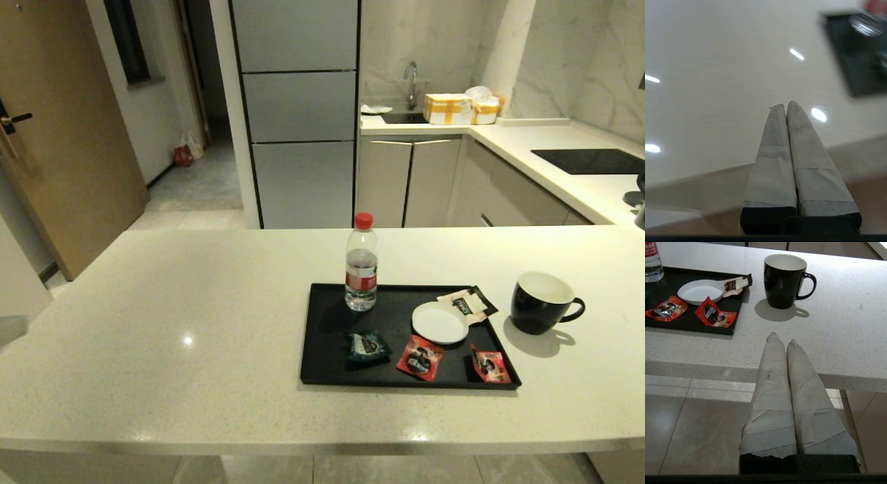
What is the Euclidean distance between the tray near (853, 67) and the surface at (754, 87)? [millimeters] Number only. 234
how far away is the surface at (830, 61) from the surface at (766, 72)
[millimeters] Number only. 158
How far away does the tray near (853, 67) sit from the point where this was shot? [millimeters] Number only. 508
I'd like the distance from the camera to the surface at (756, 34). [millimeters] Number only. 557
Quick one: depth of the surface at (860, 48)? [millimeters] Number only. 534
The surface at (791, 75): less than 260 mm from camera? no
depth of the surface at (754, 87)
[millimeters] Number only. 484
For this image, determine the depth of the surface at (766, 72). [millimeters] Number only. 503
